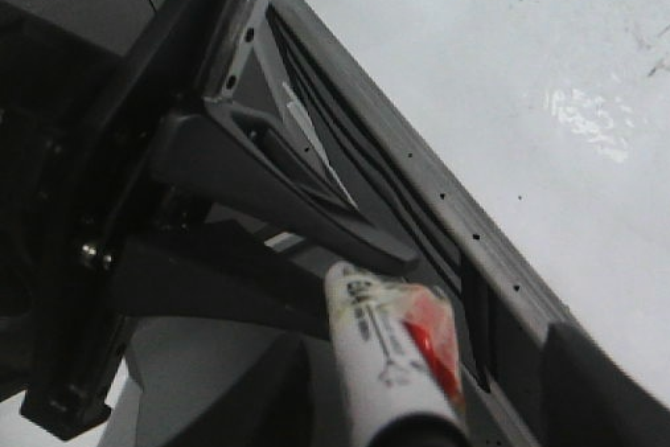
end effector lateral offset to the dark metal bracket near (238,162):
left by 0.05 m
the dark metal bracket near (238,162) offset from fingertips along pointing direction:
0.06 m
